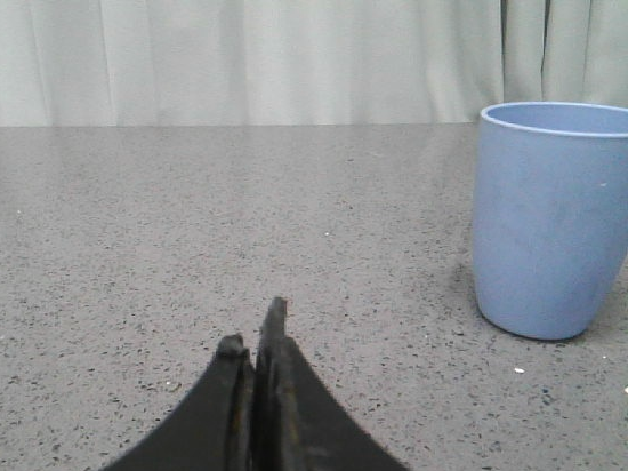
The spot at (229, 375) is 3.8 inches above the table.
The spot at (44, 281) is 0.0 inches above the table.
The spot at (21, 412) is 0.0 inches above the table.
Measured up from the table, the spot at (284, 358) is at 3.8 inches.
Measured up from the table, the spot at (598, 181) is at 3.4 inches.
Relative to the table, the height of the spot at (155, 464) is 4.1 inches.
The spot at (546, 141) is 4.0 inches above the table.
